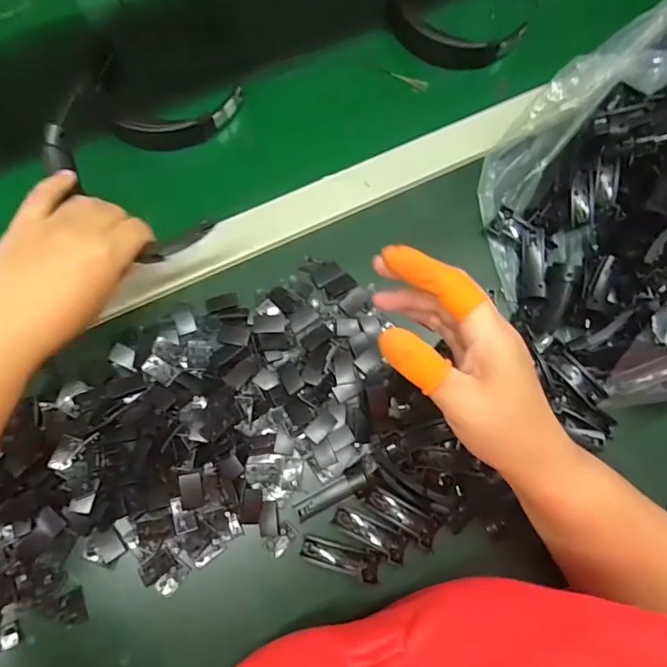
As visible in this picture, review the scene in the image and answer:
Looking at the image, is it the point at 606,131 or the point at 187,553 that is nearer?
the point at 187,553

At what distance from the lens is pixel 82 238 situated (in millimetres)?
311

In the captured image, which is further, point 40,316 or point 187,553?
point 187,553

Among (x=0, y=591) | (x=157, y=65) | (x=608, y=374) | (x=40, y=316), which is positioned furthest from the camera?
(x=157, y=65)

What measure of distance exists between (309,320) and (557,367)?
0.206 m

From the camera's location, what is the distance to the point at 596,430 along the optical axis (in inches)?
15.15

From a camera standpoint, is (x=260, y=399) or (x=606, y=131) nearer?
(x=260, y=399)

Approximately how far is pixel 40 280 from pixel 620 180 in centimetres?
47.4

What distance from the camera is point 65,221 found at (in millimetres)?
313

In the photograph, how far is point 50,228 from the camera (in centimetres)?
30.6

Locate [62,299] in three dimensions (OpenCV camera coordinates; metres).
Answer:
(-0.166, -0.021, 0.292)

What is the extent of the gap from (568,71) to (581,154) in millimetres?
72

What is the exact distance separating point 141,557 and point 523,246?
1.301ft

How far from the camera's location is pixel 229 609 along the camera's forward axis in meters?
0.345

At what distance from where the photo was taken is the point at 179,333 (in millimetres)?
395

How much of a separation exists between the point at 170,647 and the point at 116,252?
279mm

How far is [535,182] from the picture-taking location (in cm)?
44.5

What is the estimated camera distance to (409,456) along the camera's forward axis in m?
0.366

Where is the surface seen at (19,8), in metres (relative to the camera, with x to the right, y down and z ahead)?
(-0.323, -0.334, 0.496)

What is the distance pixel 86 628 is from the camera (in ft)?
1.096

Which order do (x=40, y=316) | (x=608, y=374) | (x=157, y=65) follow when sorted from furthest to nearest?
(x=157, y=65) → (x=608, y=374) → (x=40, y=316)

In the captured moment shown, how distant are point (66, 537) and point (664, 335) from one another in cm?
46.5

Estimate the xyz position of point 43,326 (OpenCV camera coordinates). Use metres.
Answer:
(-0.172, -0.004, 0.284)
